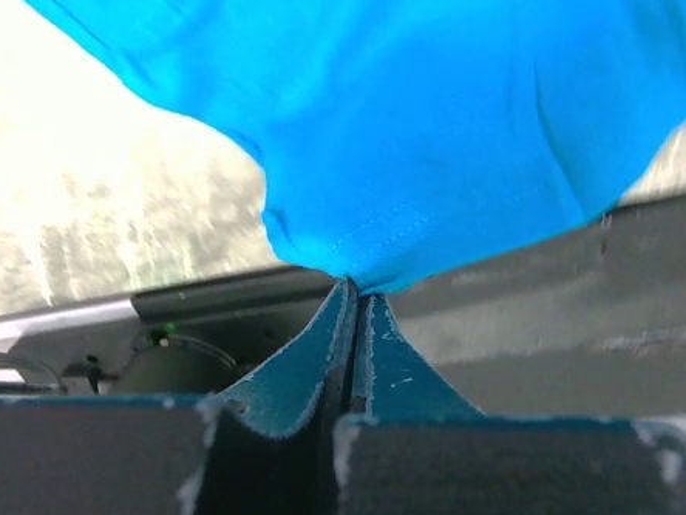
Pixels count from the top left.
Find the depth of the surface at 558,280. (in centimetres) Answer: 25.6
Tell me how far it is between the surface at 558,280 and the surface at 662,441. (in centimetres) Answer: 23.7
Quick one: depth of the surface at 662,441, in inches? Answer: 1.3
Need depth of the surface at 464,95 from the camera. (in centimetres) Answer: 21.5
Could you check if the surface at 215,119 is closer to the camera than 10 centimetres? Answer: no
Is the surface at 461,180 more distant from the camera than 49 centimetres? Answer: no
